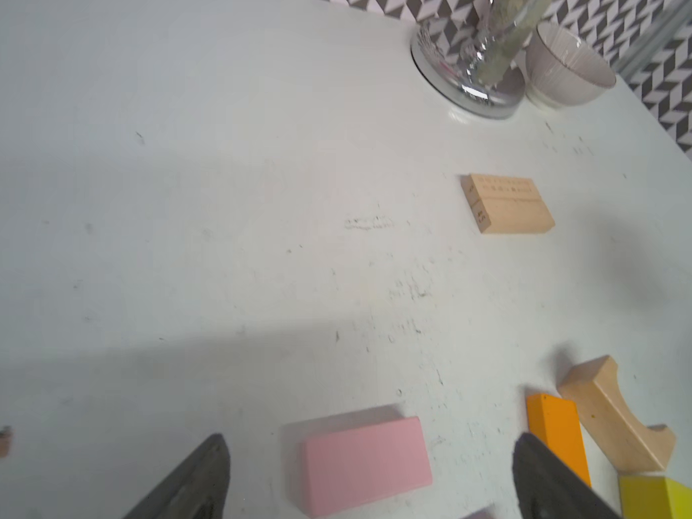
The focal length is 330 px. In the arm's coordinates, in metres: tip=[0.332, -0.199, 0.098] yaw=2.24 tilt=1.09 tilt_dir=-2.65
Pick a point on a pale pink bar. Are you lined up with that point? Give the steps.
Pale pink bar: at (363, 464)
Going straight down, the gripper lands at: (311, 472)
Offset right in the image: about 0.025 m
Offset up in the image: about 0.004 m
Image right, in the arm's axes = (cos(yaw), sin(yaw)) = (cos(2.24), sin(2.24)) = (-0.620, 0.784)
Image up, in the arm's axes = (-sin(yaw), cos(yaw)) = (-0.784, -0.620)
Move = offset right * image right + offset up * image up = 0.025 * (-0.620, 0.784) + 0.004 * (-0.784, -0.620) = (-0.019, 0.017) m
Target = tip + move = (0.332, -0.199) + (-0.019, 0.017) = (0.313, -0.182) m
Length of the move = sqrt((-0.019)^2 + 0.017^2) = 0.025 m
Lined up (within 0.02 m)? 0.025 >= 0.02, so no
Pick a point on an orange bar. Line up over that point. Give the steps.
Orange bar: at (552, 413)
Going straight down, the gripper lands at: (311, 472)
Offset right in the image: about 0.144 m
Offset up in the image: about 0.033 m
Image right, in the arm's axes = (cos(yaw), sin(yaw)) = (cos(2.24), sin(2.24)) = (-0.620, 0.784)
Image up, in the arm's axes = (-sin(yaw), cos(yaw)) = (-0.784, -0.620)
Move = offset right * image right + offset up * image up = 0.144 * (-0.620, 0.784) + 0.033 * (-0.784, -0.620) = (-0.115, 0.092) m
Target = tip + move = (0.332, -0.199) + (-0.115, 0.092) = (0.217, -0.107) m
Length of the move = sqrt((-0.115)^2 + 0.092^2) = 0.147 m
Lined up before the move (within 0.02 m)? 0.147 >= 0.02, so no
